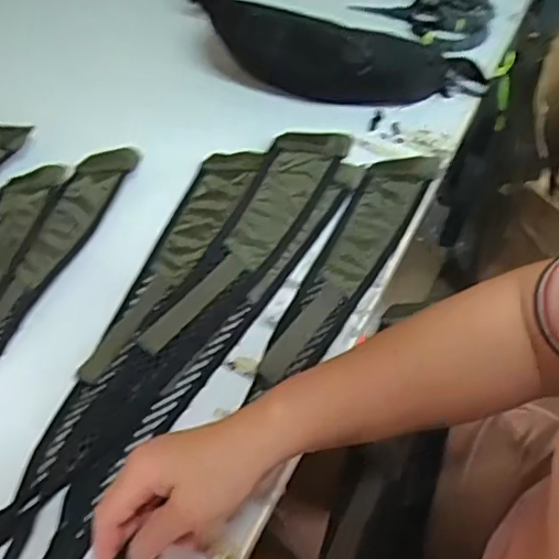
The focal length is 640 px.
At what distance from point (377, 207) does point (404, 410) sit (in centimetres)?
28.3

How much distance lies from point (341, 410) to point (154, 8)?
694 millimetres

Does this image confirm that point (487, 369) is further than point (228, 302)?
No

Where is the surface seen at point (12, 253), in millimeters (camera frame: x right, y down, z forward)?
(-259, -26, 620)

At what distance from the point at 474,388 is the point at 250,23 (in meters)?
0.51

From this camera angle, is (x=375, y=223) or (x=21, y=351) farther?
(x=375, y=223)

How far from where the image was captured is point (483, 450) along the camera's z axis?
557 millimetres

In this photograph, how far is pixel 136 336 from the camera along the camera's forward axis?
575 millimetres

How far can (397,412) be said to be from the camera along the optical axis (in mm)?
414

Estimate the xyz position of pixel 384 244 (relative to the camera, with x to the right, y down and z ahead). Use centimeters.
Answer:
(10.0, -3.4, 61.3)

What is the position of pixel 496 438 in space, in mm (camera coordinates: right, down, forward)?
(188, 137, 558)

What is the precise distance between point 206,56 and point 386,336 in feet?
1.66

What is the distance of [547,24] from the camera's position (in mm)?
1418

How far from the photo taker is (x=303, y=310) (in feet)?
1.91

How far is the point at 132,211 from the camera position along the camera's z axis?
26.83 inches

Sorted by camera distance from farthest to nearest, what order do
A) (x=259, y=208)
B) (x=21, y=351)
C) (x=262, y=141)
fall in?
(x=262, y=141) > (x=259, y=208) > (x=21, y=351)

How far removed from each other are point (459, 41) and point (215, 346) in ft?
1.65

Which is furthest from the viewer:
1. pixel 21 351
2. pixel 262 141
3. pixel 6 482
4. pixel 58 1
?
pixel 58 1

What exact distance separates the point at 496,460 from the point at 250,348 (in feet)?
0.76

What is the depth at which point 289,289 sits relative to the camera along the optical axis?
59.7 cm

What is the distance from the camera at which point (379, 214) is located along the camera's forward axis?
2.123ft

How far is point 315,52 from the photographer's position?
70.8 cm

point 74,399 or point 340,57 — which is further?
point 340,57
